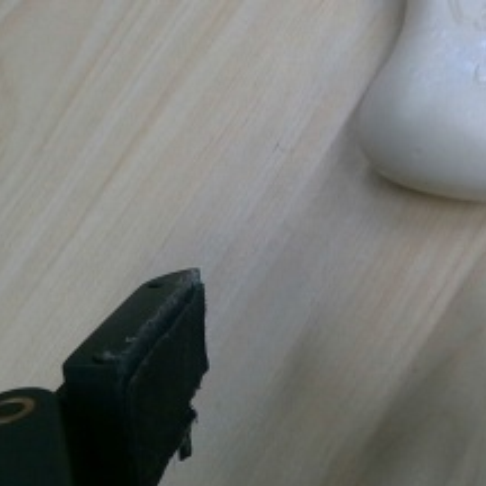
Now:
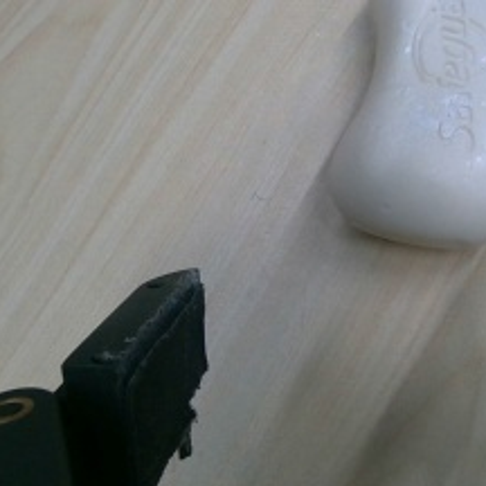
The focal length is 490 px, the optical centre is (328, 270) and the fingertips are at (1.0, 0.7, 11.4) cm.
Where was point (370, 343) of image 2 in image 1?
[393, 297]
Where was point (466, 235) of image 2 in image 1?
out of view
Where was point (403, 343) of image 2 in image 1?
[427, 298]
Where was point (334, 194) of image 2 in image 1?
[361, 142]
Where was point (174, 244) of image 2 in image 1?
[193, 193]
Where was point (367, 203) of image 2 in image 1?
[398, 148]
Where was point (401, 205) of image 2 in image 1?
[434, 150]
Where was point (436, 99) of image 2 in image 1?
[473, 42]
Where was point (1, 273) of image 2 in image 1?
[14, 220]
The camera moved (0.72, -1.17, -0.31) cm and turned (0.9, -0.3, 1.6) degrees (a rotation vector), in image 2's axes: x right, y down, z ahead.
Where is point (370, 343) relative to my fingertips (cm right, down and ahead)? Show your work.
Match in image 1: (393, 297)
Lens distortion: small
Corrected for the turn = (393, 297) rotated by (-0.9, 0.3, -1.6) degrees = (397, 303)
Parallax in y = 303 - 343 = -40 px
Pixels from centre = 303 - 270 = 33 px
Depth = (focal length · move down - pixels from centre · move ahead) / parallax = (490 · (-1.17) - 33 · (-0.31)) / (-40) = (-573.3 - (-10.23)) / (-40) = -563.07 / (-40) = 14.1 cm
Right of the camera = (x - centre x) · depth / focal length = (370 - 328) · 14.1 / 490 = 1.2 cm
Down from the camera = (y - centre y) · depth / focal length = (343 - 270) · 14.1 / 490 = 2.1 cm
Offset = (right, down, depth) - fingertips = (1.2, 2.1, 14.1) - (1.0, 0.7, 11.4) = (0.2, 1.4, 2.7) cm
Between the fingers? no
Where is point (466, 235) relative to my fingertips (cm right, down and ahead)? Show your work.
Match in image 1: out of view, so can't triangulate
Depth by eye ≈ 12.2 cm
Right of the camera = (x - centre x) · depth / focal length = (466 - 328) · 12.2 / 490 = 3.4 cm
Down from the camera = (y - centre y) · depth / focal length = (235 - 270) · 12.2 / 490 = -0.9 cm
Offset = (right, down, depth) - fingertips = (3.4, -0.9, 12.2) - (1.0, 0.7, 11.4) = (2.4, -1.6, 0.8) cm
Between the fingers? maybe
